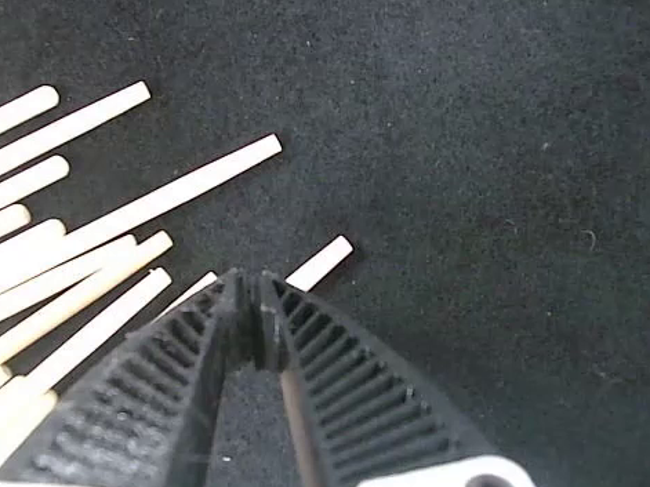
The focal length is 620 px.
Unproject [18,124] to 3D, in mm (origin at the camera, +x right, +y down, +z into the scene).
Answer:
(-79, -31, 158)

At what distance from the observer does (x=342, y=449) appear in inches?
3.43

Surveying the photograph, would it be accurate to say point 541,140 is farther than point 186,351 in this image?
Yes

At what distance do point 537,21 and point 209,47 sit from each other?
0.08 metres

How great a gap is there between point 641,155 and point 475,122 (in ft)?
0.13

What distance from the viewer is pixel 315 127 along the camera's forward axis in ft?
0.51

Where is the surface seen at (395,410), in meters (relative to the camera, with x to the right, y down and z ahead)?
(0.010, 0.024, 0.093)

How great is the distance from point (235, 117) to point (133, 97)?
0.03m

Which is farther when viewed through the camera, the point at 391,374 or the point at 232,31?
the point at 232,31

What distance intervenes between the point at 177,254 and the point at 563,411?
9.8cm

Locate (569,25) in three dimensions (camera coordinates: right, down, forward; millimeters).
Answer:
(60, -54, 155)

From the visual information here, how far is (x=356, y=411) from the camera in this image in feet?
0.31

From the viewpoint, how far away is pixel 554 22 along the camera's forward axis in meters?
0.15

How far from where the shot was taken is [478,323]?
0.493ft

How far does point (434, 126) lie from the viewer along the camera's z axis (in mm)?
154

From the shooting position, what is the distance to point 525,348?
5.88 inches

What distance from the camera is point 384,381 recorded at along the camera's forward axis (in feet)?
0.32

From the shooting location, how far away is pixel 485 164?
15.3 cm

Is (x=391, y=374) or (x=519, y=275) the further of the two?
(x=519, y=275)

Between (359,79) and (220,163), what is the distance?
4.1 centimetres

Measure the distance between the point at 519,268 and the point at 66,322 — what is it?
11.1 cm
